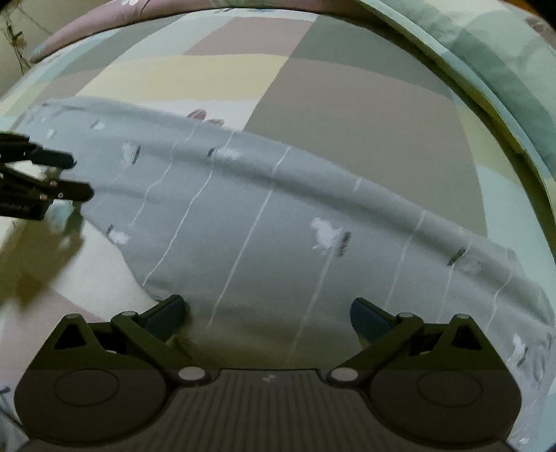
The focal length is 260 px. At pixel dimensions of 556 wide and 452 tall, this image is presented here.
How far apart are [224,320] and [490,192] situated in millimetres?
257

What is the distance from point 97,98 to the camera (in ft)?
0.821

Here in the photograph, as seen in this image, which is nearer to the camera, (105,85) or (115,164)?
(115,164)

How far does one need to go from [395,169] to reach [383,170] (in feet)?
0.040

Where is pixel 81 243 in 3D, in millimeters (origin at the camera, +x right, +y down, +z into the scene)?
(-147, 4, 155)

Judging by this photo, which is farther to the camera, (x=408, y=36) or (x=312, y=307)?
(x=408, y=36)

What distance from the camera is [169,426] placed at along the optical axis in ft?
0.120

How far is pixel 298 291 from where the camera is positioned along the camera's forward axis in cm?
14.3

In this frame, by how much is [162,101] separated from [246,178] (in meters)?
0.157

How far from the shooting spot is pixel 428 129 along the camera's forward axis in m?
0.217

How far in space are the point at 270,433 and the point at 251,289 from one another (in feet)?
0.349

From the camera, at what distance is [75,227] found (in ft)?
0.528

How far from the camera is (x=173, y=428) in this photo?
1.43 inches

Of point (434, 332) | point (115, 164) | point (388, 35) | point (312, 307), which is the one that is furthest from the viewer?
point (388, 35)

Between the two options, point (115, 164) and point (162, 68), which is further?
point (162, 68)

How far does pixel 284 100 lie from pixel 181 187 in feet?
0.439

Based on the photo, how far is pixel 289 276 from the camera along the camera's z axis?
0.481ft

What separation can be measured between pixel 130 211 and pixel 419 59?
1.544 ft

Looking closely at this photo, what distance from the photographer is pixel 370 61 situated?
28.6 centimetres

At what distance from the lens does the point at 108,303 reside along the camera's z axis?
0.449ft

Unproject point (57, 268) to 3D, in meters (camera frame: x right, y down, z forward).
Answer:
(-0.169, 0.023, 0.146)

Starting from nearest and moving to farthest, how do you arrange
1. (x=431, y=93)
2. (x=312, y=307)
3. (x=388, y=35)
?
1. (x=312, y=307)
2. (x=431, y=93)
3. (x=388, y=35)

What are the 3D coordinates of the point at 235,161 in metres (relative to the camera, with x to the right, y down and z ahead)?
(-0.030, -0.056, 0.182)
